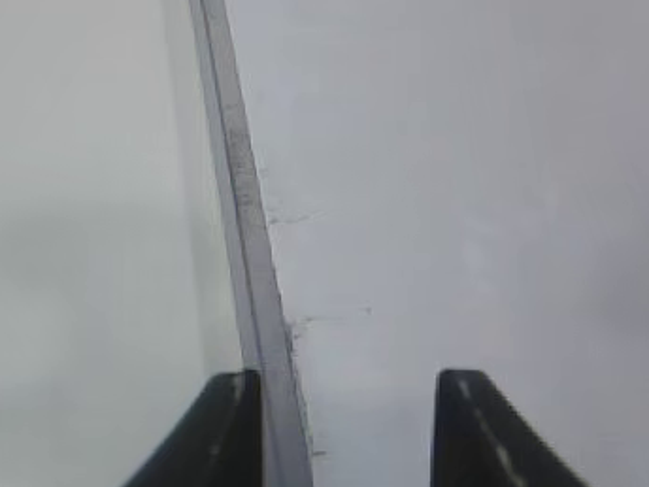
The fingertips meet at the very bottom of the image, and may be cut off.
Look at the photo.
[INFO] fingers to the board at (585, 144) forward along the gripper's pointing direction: 27.8 centimetres.
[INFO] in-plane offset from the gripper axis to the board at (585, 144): Right 10.5 centimetres, down 4.7 centimetres.
